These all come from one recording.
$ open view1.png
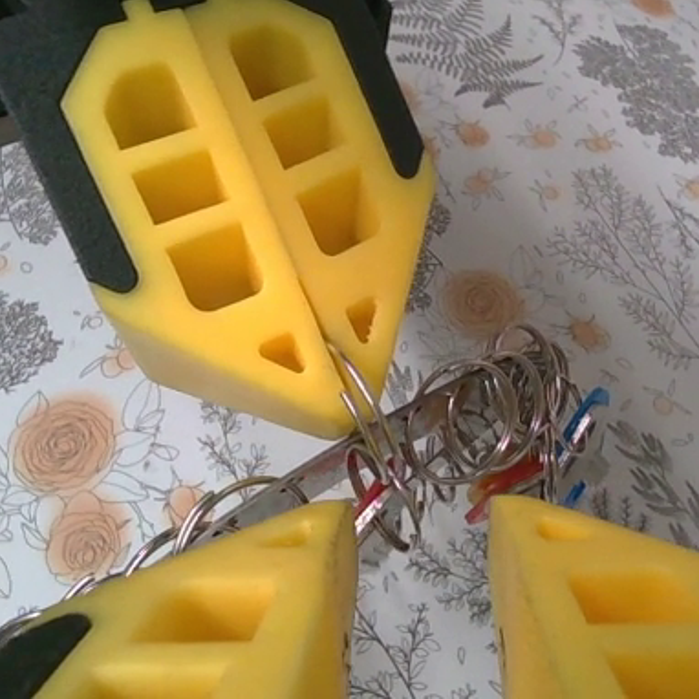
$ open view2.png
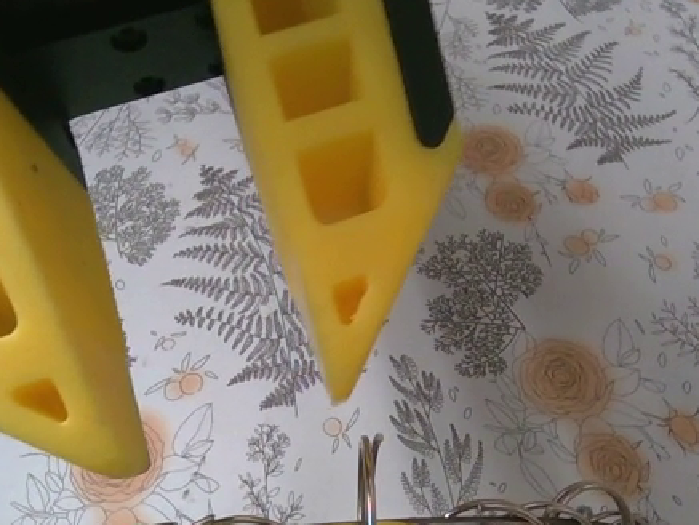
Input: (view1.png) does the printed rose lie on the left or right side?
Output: left
